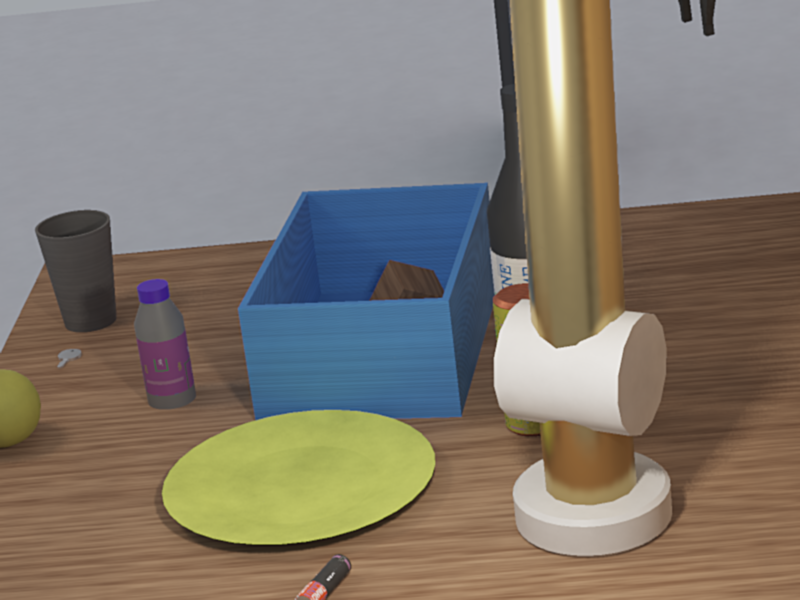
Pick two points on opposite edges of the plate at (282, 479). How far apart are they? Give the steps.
Physical size ≈ 24.3 cm
Edges: (164, 502), (433, 451)
Size in pixels = √((433 − 164)² + (502 − 451)²) = 274 px
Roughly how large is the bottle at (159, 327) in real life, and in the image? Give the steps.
Physical size ≈ 12.8 cm
Edges: (151, 280), (173, 408)
Size in pixels = √((173 − 151)² + (408 − 280)²) = 130 px
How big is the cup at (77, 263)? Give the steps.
Physical size ≈ 13.3 cm
Edges: (70, 211), (87, 331)
Size in pixels = √((87 − 70)² + (331 − 211)²) = 121 px
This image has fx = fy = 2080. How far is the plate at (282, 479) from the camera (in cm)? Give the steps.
Distance from the camera = focal length × physical size ÷ size in pixels = 2080 × 24.3 ÷ 274 = 184.5 cm
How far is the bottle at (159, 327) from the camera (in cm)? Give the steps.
Distance from the camera = focal length × physical size ÷ size in pixels = 2080 × 12.8 ÷ 130 = 204.8 cm
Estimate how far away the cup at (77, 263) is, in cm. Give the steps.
Distance from the camera = focal length × physical size ÷ size in pixels = 2080 × 13.3 ÷ 121 = 228.6 cm
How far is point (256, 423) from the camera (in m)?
1.96
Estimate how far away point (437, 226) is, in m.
2.20
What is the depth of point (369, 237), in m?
2.21
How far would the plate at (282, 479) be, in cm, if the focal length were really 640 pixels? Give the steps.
Distance from the camera = focal length × physical size ÷ size in pixels = 640 × 24.3 ÷ 274 = 56.8 cm
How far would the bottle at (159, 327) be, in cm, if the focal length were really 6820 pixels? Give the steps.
Distance from the camera = focal length × physical size ÷ size in pixels = 6820 × 12.8 ÷ 130 = 671.5 cm
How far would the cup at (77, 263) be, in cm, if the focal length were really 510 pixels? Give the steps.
Distance from the camera = focal length × physical size ÷ size in pixels = 510 × 13.3 ÷ 121 = 56.1 cm
